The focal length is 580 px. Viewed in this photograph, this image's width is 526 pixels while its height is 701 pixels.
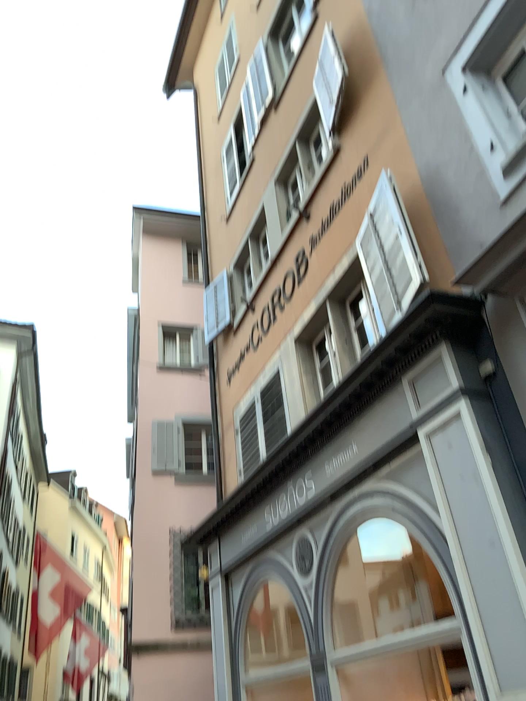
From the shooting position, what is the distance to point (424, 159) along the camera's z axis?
4.61 metres

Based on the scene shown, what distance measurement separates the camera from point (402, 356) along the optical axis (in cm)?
424

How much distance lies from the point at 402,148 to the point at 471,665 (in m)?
3.78

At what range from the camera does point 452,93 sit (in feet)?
14.5

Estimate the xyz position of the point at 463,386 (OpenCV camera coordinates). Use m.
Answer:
(1.32, 0.28, 3.82)

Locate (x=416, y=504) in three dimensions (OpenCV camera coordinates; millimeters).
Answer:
(1105, 1147, 4168)

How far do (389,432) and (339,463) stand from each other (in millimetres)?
685

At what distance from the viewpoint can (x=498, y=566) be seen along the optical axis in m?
3.30

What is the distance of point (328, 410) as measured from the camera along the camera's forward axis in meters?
4.87

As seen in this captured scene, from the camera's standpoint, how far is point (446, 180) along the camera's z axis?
439cm

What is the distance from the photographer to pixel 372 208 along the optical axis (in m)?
4.73

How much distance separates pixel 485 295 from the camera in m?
3.76

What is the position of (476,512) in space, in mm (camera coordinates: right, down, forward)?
(1276, 1002, 3463)

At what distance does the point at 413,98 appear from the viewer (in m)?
4.79
